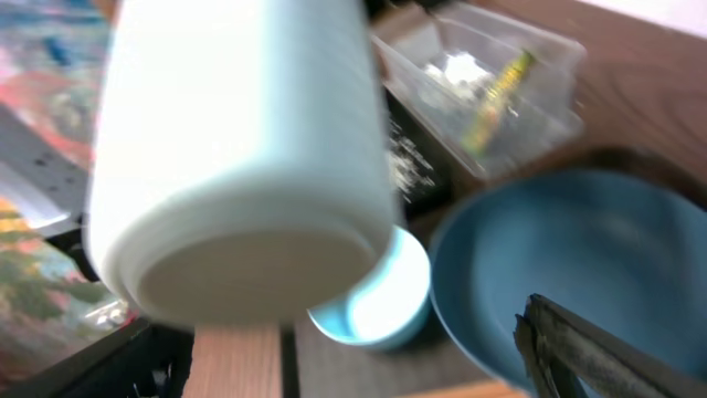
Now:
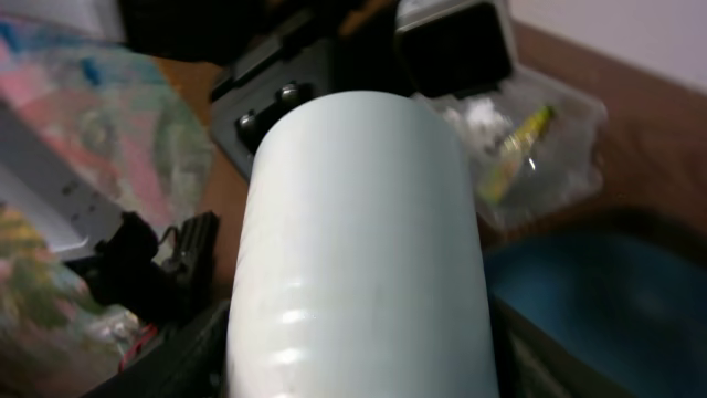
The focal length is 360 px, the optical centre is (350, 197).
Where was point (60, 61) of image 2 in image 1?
[21, 41]
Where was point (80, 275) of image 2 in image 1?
[65, 253]
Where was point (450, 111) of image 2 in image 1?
[430, 66]
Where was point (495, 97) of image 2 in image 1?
[474, 52]
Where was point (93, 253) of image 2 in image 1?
[75, 226]
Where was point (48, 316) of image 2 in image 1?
[40, 308]
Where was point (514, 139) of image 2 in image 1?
[493, 89]
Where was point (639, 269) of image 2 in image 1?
[617, 202]
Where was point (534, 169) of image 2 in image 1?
[516, 117]
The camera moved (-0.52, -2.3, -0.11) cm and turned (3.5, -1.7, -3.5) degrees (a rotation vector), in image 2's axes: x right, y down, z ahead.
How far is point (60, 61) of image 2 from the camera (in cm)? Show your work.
In image 1: (21, 41)
Lens distortion: small
With the camera's turn undone = (21, 41) rotated by (-3.5, 1.7, 3.5) degrees = (57, 52)
Disparity in y = 52 - 61 = -9 px, too small to triangulate
Depth: about 84.0 cm
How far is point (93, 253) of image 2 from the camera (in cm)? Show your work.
In image 1: (75, 226)
Lens distortion: small
With the camera's turn undone = (75, 226) rotated by (-3.5, 1.7, 3.5) degrees = (88, 231)
Disparity in y = 231 - 253 = -22 px
Pixels from centre = 231 - 197 = 34 px
Depth = (focal length * move down - pixels from centre * move ahead) / disparity = (360 * (-2.3) - 34 * (-0.11)) / (-22) = (-828 - (-3.74)) / (-22) = -824.26 / (-22) = 37.5 cm
